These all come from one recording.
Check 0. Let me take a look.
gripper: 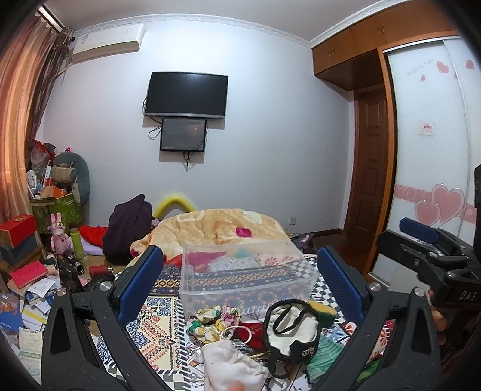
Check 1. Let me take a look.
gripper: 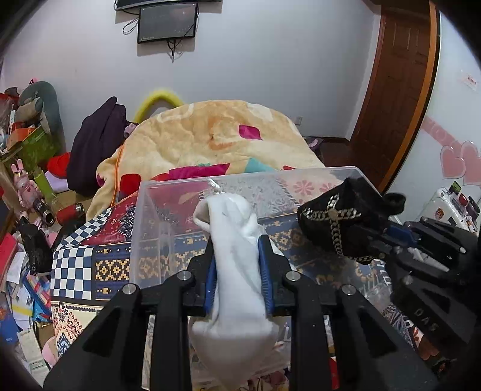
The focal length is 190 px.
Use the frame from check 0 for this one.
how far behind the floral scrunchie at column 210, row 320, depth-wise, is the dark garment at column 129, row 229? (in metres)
Roughly 0.56 m.
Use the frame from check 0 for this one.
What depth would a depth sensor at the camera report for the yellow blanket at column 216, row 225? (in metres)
Roughly 0.94 m.
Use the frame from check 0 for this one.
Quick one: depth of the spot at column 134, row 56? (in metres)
Roughly 1.22 m.
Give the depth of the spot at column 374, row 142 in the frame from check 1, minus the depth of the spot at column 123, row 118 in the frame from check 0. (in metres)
0.31 m.
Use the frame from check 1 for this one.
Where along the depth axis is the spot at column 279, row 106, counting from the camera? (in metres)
Roughly 1.54 m.
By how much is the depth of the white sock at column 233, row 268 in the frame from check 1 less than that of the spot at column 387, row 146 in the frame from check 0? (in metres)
1.49 m.
